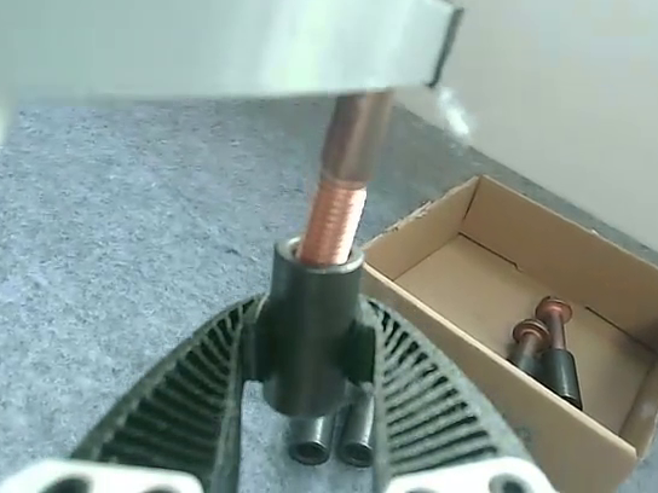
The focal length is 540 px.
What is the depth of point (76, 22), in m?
0.04
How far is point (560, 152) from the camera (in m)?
0.48
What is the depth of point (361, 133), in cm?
9.9
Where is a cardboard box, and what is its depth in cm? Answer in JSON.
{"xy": [468, 264], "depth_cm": 37.8}
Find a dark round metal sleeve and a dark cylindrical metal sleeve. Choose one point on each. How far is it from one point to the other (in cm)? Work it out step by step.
Dark round metal sleeve: pixel (310, 308), depth ≈ 10.3 cm
Dark cylindrical metal sleeve: pixel (310, 435), depth ≈ 23.3 cm
Difference in the image plane ≈ 7.9 cm
Depth difference = 23.3 - 10.3 = 13.0 cm
Straight-line distance = √(difference in the image plane² + depth difference²) = √(7.9² + 13.0²) = 15.2 cm
